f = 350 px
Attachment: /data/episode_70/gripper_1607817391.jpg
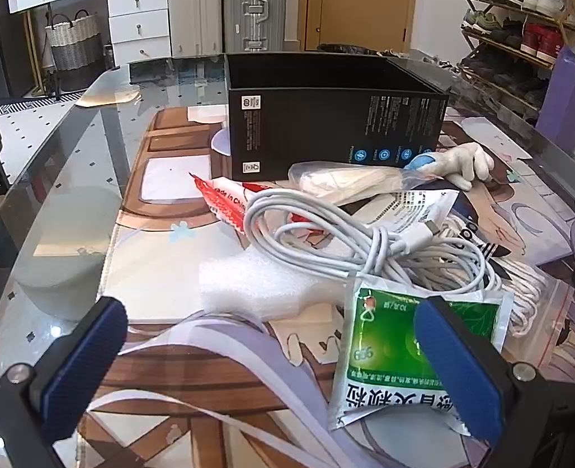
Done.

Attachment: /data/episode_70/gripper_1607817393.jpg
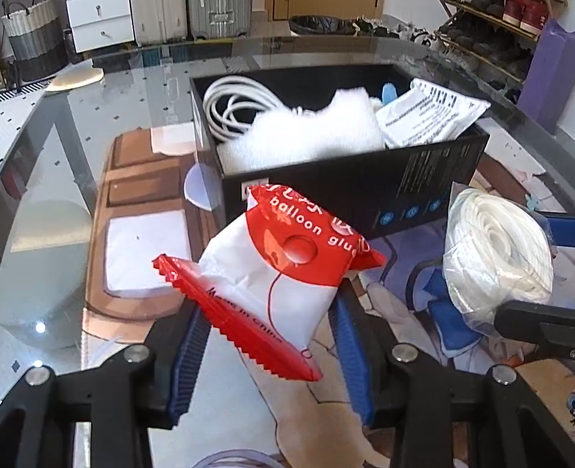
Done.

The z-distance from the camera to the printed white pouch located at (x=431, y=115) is 21.3 centimeters.
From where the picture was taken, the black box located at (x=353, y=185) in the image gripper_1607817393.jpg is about 17.6 centimeters away.
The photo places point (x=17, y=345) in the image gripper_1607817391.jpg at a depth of 14.3 centimeters.
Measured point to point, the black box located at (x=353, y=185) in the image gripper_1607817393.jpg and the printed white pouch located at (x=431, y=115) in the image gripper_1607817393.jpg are 9.4 centimeters apart.
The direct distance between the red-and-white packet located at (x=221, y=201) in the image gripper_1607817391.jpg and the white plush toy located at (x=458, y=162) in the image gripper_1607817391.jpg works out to 20.3 centimeters.
